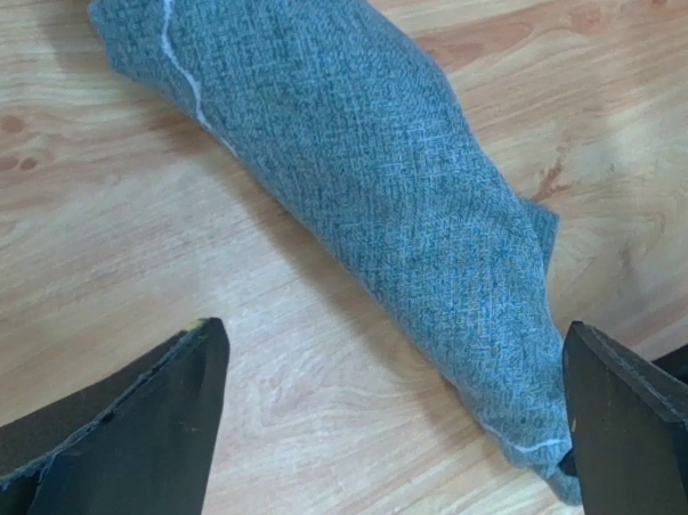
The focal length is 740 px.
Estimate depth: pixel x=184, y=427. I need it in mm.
about 124 millimeters

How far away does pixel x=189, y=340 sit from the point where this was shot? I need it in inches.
about 5.2 inches

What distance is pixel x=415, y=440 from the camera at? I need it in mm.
about 266 millimeters

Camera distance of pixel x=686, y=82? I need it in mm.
about 336 millimeters

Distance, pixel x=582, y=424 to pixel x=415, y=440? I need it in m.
about 0.138 meters

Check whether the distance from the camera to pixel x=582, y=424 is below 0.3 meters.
yes

